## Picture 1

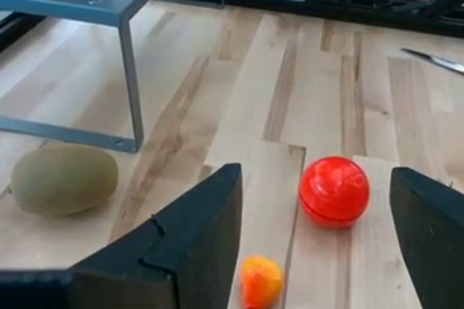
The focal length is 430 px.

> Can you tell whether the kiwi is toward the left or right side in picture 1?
left
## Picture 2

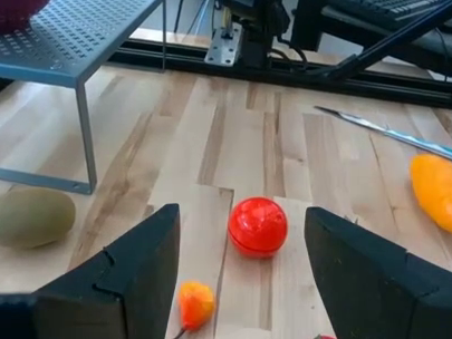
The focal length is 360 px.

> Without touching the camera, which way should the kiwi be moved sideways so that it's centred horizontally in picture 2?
right
